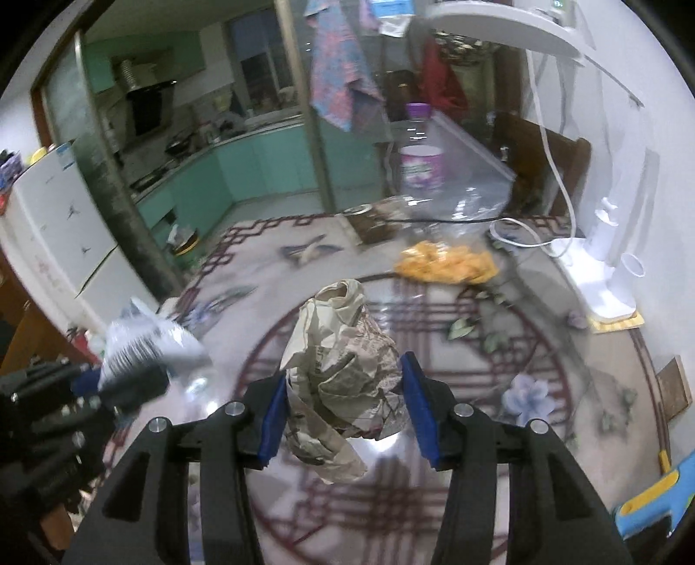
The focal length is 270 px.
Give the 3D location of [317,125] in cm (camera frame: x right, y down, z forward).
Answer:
(-11.7, -63.1, 86.4)

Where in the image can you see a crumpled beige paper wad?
[342,365]

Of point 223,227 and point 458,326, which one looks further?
point 223,227

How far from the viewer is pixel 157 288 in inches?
66.60

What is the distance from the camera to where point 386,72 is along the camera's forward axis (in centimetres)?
65.6

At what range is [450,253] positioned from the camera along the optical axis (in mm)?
376

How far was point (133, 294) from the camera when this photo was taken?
142.0 cm

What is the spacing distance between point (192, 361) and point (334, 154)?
103.5 cm

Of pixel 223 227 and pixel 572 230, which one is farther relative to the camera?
pixel 223 227

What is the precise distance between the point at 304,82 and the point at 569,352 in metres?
1.048

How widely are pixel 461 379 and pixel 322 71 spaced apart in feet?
3.093

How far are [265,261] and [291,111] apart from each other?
8.435ft

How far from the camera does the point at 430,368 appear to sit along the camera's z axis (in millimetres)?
305

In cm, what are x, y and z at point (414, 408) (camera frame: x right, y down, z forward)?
(2.5, 4.4, 9.4)

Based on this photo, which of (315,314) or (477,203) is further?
(477,203)

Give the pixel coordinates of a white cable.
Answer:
[521, 239]

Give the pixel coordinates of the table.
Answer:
[542,390]

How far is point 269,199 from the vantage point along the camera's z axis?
8.585 ft

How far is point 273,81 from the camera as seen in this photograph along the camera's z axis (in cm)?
216.4

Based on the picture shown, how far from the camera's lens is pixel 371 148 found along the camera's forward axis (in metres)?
0.974
